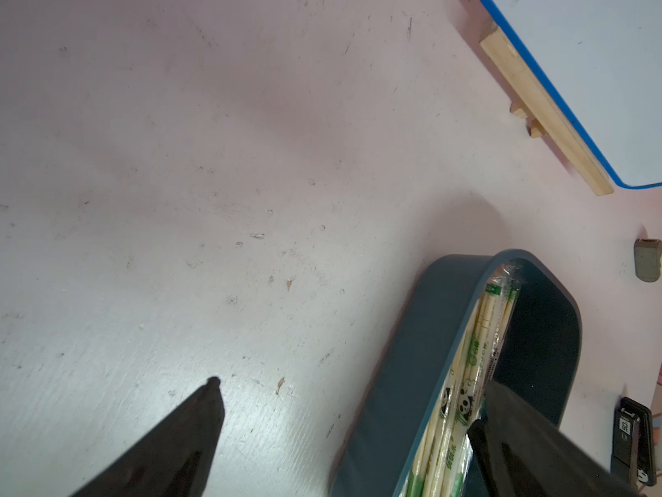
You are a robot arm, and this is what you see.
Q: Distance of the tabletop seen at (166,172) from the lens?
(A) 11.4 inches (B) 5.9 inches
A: B
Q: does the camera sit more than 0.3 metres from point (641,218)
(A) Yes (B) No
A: A
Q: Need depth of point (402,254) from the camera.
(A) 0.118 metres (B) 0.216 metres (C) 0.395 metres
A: B
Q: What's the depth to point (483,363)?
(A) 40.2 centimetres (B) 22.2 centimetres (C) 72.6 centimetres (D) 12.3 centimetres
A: B
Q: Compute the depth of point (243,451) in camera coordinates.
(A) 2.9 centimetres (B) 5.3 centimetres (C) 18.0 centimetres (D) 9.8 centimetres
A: C
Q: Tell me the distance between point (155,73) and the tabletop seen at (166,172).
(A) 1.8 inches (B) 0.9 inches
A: A
